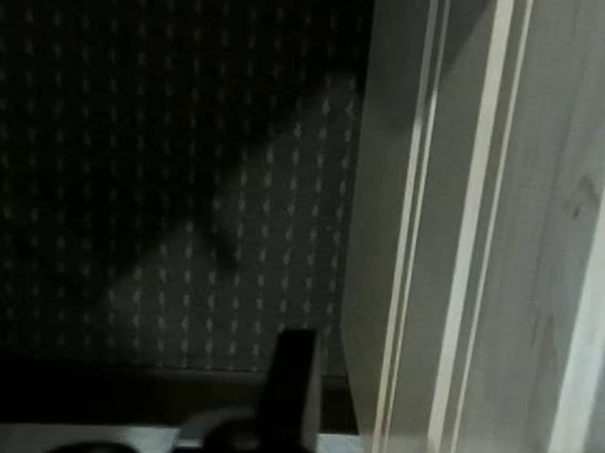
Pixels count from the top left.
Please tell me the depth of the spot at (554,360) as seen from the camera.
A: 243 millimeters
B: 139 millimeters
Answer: A
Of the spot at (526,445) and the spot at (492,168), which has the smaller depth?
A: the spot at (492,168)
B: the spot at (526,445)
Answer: B
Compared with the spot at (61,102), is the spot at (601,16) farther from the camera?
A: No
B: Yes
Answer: A
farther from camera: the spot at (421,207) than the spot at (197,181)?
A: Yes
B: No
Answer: B
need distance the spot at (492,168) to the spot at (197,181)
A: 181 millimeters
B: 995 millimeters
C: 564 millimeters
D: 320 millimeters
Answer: C
